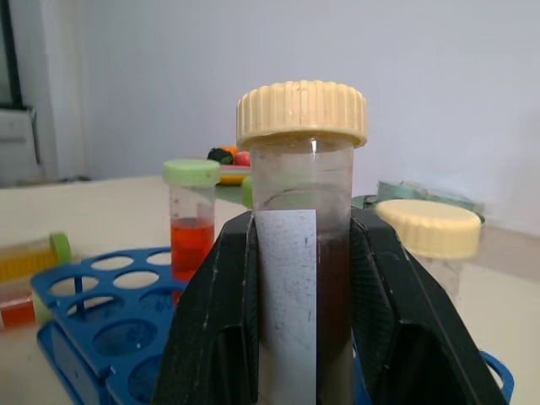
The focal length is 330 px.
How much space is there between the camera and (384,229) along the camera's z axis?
7.5cm

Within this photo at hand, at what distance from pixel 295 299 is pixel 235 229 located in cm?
2.1

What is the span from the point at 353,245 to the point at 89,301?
6.59 inches

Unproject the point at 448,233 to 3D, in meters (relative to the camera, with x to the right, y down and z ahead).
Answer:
(0.066, 0.011, 0.119)

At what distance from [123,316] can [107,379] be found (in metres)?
0.040

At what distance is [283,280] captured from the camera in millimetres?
75

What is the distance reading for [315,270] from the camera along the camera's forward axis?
7.4 cm

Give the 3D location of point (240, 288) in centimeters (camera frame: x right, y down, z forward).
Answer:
(-0.5, 1.6, 6.2)

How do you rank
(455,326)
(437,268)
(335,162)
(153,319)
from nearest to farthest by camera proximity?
(455,326), (335,162), (437,268), (153,319)

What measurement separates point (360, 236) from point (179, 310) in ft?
0.135

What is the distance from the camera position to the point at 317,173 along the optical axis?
7.6 cm

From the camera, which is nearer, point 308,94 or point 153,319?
point 308,94

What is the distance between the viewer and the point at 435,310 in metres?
0.058

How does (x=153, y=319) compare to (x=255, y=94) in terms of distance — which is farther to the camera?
(x=153, y=319)

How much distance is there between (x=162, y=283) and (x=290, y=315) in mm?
143

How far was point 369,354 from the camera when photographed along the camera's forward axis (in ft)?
0.218

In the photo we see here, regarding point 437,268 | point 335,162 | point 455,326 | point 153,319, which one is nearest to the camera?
point 455,326

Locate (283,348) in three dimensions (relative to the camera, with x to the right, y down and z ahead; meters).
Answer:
(0.004, 0.033, 0.076)

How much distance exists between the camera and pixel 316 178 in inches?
3.01

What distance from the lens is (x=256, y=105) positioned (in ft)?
0.254

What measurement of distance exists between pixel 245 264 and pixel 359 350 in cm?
3.2

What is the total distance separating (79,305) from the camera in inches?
6.82
